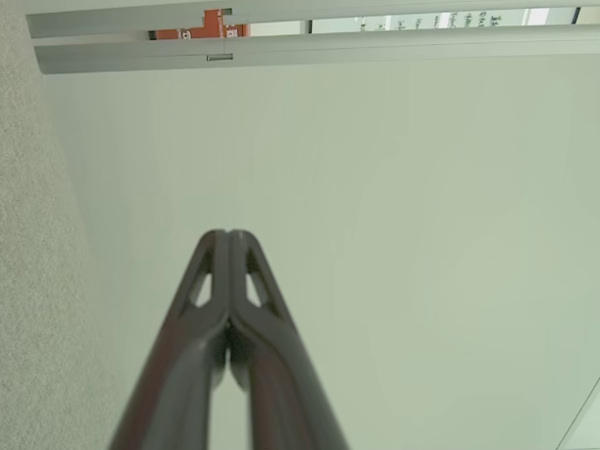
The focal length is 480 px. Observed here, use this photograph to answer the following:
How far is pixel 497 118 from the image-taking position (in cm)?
72.0

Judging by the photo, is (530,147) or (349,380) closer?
(530,147)

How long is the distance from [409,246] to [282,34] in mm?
406

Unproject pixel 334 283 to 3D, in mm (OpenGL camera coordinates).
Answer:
(59, -102, -865)

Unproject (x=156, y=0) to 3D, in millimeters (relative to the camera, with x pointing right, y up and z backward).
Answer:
(-177, 282, -569)

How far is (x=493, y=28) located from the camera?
0.658 metres

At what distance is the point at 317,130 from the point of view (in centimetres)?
69.6

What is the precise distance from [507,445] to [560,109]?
0.826 meters

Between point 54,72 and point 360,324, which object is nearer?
point 54,72

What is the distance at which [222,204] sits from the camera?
29.37 inches

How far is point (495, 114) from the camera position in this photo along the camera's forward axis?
0.717 metres

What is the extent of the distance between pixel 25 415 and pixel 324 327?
692 millimetres

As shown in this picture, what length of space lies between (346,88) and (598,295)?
0.620 metres

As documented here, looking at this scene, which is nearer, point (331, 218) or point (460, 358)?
point (331, 218)

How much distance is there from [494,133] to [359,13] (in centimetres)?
26.9

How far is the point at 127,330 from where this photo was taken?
0.883 metres

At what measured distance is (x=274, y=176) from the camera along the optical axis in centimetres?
73.0

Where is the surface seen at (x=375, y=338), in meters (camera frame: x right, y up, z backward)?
(0.142, -0.217, -0.956)

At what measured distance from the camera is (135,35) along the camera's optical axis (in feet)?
1.935

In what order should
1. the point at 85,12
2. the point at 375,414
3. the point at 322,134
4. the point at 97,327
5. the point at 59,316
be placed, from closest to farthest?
the point at 59,316, the point at 97,327, the point at 85,12, the point at 322,134, the point at 375,414

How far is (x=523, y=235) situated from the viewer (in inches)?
33.26

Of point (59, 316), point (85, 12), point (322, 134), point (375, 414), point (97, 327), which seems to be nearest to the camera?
point (59, 316)

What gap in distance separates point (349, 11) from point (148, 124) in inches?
12.03
